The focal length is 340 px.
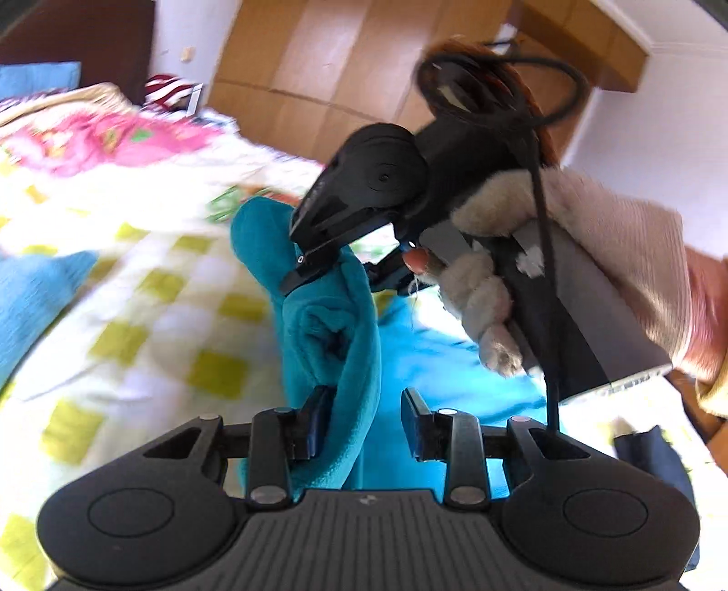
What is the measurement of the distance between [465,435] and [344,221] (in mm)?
128

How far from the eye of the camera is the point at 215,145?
890 millimetres

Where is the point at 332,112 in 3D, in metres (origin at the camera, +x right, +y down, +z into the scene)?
(-0.215, -1.264, 1.859)

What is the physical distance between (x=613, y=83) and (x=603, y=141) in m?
0.630

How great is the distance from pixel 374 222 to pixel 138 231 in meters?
0.434

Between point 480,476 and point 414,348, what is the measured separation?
327mm

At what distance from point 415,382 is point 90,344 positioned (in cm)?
33.2

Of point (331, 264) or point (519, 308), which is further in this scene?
point (331, 264)

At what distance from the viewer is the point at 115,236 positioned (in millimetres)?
389

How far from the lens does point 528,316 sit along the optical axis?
128 millimetres

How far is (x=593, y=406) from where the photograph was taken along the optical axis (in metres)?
0.467

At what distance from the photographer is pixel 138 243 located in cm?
39.8

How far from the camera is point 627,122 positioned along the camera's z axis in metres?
1.787

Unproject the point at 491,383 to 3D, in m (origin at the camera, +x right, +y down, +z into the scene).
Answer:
(0.149, 0.083, 0.382)

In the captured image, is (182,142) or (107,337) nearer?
(107,337)

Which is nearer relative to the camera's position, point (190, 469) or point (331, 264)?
point (190, 469)

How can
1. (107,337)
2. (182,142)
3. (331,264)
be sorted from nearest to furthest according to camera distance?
1. (331,264)
2. (107,337)
3. (182,142)

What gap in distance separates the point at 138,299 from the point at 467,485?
378mm

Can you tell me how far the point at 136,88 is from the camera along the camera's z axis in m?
0.872

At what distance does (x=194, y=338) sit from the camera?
0.312m

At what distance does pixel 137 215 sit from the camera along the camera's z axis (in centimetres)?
44.3

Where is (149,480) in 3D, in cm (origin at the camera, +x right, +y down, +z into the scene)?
(-4.7, 3.6, 5.5)

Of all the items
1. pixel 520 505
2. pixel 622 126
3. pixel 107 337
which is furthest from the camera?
pixel 622 126
